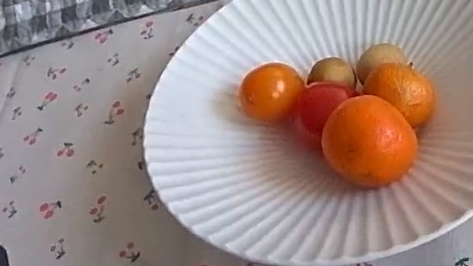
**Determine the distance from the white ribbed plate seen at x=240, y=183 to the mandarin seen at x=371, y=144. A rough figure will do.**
3 in

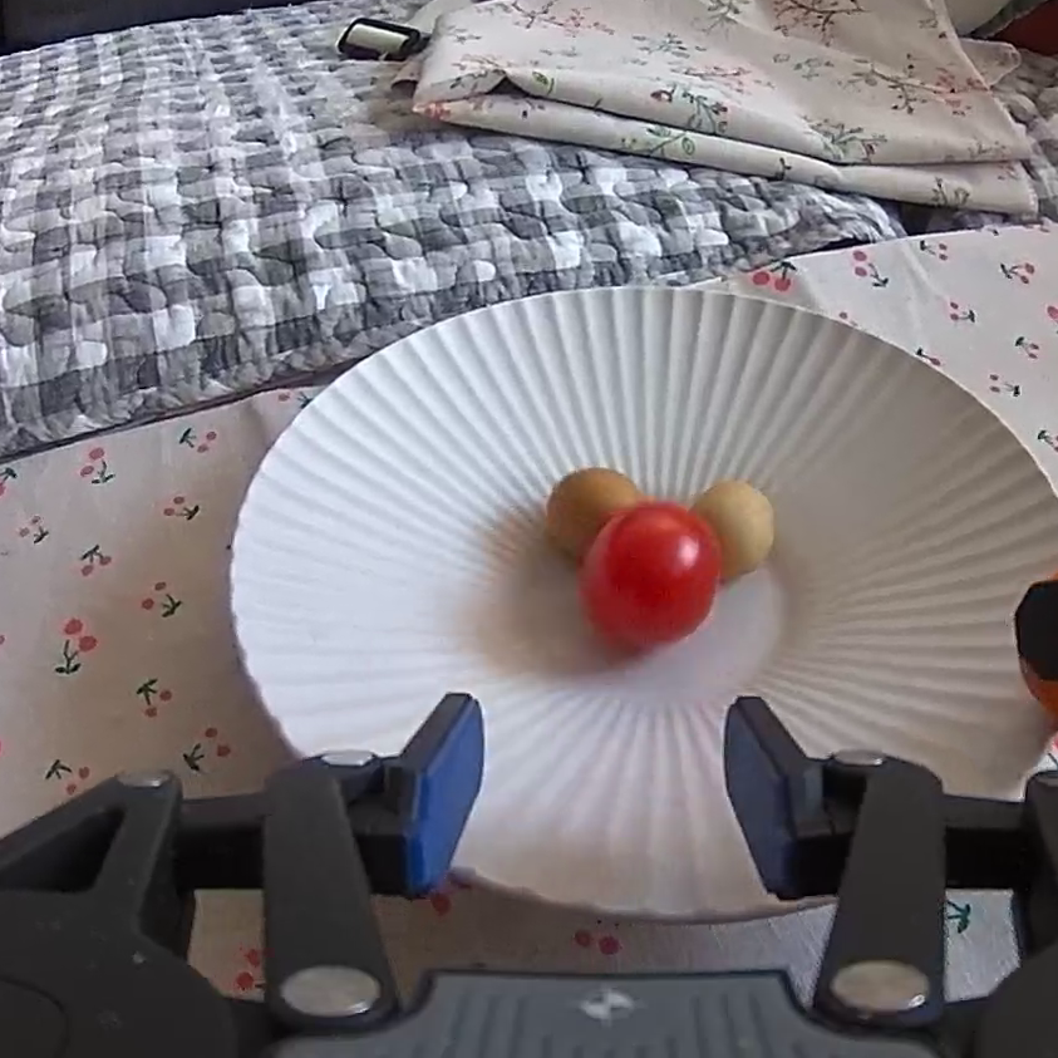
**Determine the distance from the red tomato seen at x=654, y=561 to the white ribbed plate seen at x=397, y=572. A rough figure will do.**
3 in

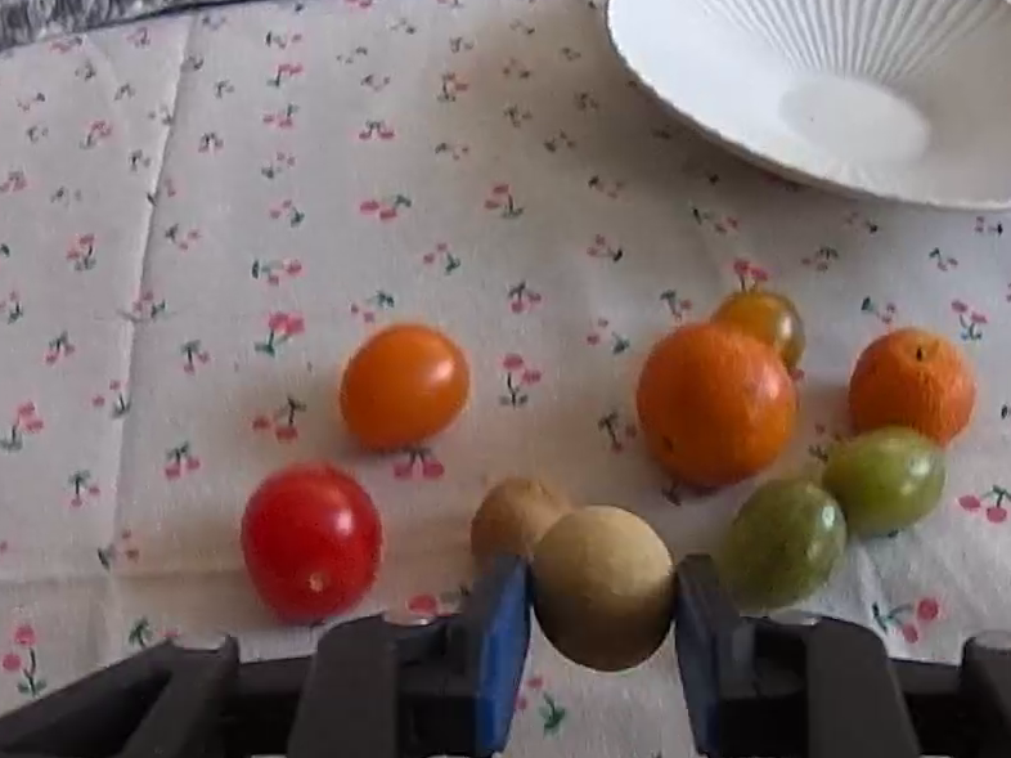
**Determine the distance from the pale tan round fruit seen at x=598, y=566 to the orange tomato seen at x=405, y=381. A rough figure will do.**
5 in

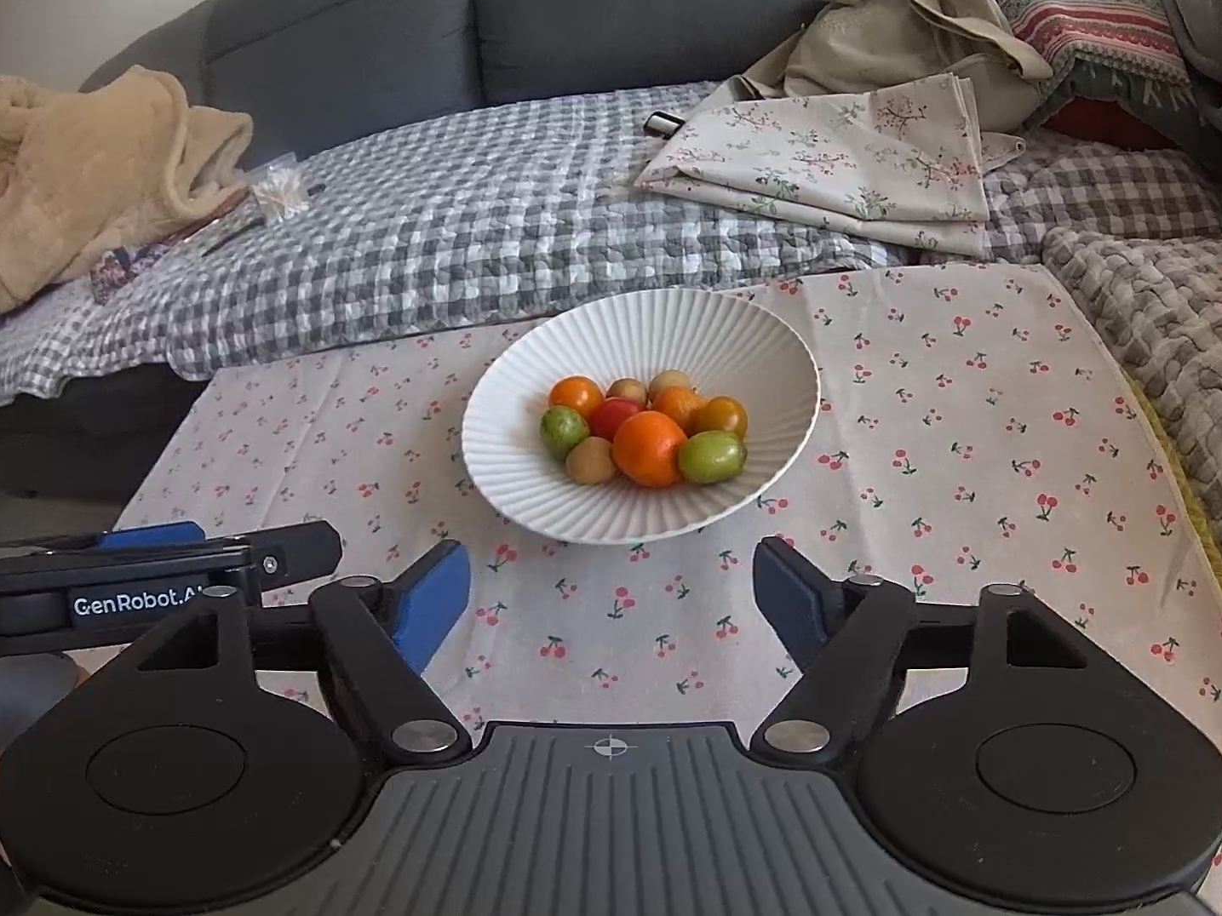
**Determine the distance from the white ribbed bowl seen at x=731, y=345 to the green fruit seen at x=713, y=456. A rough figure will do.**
5 in

